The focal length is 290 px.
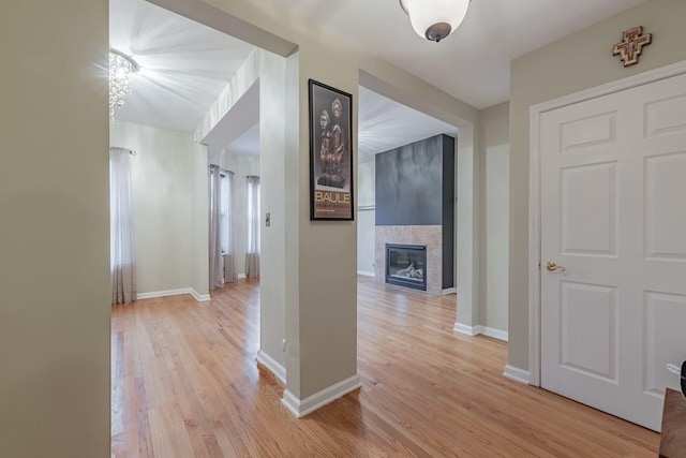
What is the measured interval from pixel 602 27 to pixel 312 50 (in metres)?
1.90

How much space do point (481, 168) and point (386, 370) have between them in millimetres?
2426

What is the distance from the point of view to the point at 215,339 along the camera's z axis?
122 inches

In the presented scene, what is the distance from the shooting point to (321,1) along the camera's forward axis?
171 centimetres

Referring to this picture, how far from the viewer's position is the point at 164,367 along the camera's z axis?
8.16ft

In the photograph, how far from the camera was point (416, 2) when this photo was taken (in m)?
1.20

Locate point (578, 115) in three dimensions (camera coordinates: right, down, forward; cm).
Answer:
(162, -78, 200)

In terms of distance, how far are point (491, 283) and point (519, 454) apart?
1970 millimetres

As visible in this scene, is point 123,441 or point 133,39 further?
point 133,39

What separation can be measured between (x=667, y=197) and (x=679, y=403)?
118 centimetres

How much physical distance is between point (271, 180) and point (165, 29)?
4.64 feet

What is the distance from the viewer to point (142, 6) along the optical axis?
80.0 inches

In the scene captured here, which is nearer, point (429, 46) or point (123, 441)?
point (123, 441)

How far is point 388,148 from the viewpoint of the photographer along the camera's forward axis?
6.09 meters

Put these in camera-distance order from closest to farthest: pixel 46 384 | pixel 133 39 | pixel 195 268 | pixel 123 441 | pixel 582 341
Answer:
pixel 46 384
pixel 123 441
pixel 582 341
pixel 133 39
pixel 195 268

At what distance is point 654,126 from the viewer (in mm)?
1708

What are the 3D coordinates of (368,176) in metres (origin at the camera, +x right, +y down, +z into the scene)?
(0.63, -1.30, 7.20)

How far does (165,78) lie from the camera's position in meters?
3.05

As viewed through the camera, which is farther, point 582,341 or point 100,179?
point 582,341

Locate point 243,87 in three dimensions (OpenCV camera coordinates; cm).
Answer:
(-95, -136, 279)

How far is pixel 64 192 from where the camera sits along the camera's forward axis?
1047 millimetres

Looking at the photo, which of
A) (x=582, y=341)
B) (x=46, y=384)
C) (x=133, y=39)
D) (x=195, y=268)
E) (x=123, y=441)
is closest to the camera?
(x=46, y=384)

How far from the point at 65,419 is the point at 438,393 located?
205 cm
